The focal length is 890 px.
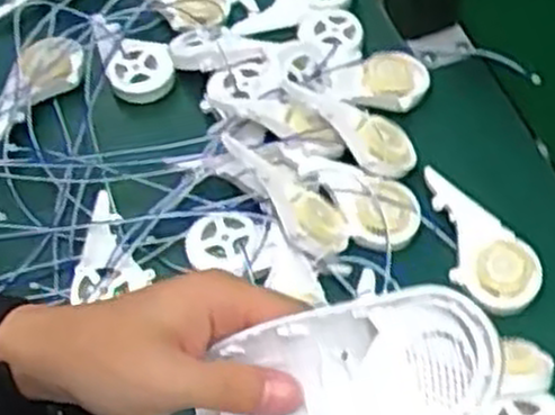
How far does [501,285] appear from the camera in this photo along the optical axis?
1.681ft

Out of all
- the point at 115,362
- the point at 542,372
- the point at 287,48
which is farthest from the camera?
the point at 287,48

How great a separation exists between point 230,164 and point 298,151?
43mm

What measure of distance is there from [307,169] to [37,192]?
6.65 inches

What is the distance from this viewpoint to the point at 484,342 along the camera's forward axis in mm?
307

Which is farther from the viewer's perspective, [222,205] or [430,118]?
[430,118]

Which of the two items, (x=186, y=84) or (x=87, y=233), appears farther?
(x=186, y=84)

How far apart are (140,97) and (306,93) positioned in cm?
12.0

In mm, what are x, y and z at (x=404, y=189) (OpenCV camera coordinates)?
(77, -11, 543)

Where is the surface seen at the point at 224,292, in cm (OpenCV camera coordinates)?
(-2.2, 3.6, 37.1)

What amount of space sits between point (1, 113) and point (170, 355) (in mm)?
279

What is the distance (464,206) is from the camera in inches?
20.89

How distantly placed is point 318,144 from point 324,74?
6.0 centimetres

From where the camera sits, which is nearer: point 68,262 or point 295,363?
point 295,363

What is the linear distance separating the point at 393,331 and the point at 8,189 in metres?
0.311

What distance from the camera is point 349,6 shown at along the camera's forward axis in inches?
24.98

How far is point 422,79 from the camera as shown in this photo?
1.968 feet

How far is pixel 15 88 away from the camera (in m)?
0.584

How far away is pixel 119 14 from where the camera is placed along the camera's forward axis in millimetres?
618

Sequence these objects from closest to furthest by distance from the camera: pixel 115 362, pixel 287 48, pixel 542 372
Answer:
pixel 115 362 → pixel 542 372 → pixel 287 48

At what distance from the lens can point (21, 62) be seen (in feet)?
1.970

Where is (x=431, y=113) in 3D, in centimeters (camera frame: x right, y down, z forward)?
(10.2, -6.3, 59.6)

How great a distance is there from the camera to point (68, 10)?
0.621 m
